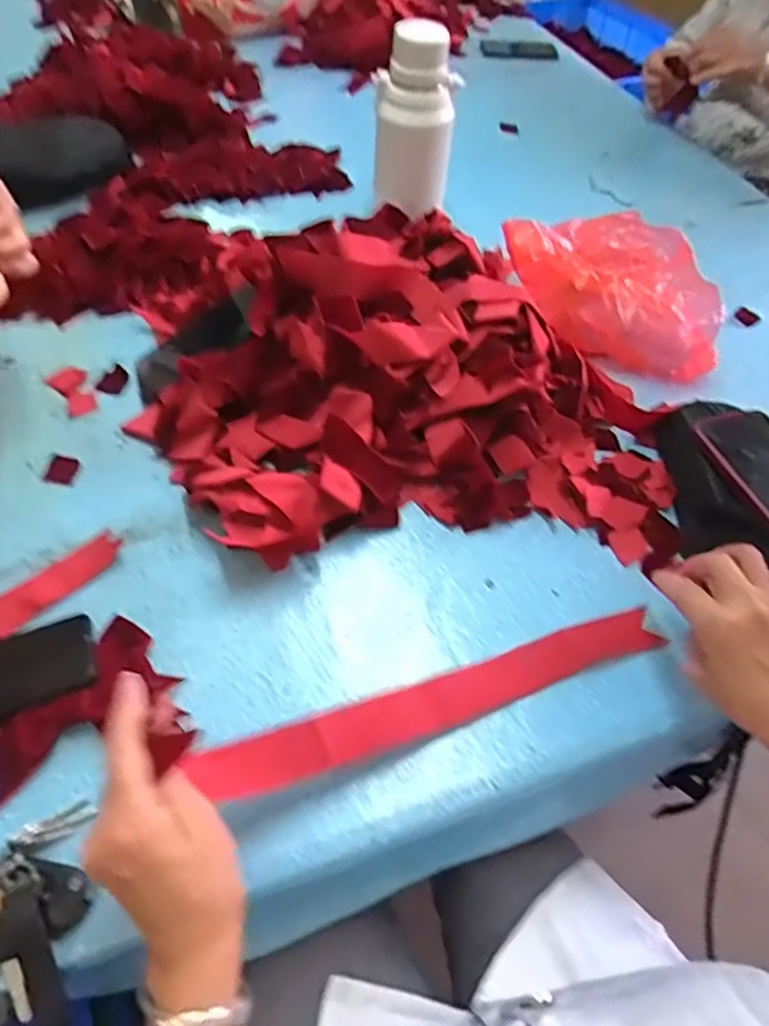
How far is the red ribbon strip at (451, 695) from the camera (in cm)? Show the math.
Opposite edges: (194, 785), (654, 633)
Real size ≈ 37.9 cm
Apparent size = sqrt((654 - 194)^2 + (785 - 633)^2) = 484 px
Focal length ≈ 630 px
Depth = focal length * real size / apparent size = 630 * 37.9 / 484 = 49.3 cm
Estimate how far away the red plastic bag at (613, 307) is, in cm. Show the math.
Opposite edges: (527, 292), (719, 292)
Real size ≈ 23.6 cm
Apparent size = 719 - 527 = 192 px
Depth = focal length * real size / apparent size = 630 * 23.6 / 192 = 77.4 cm
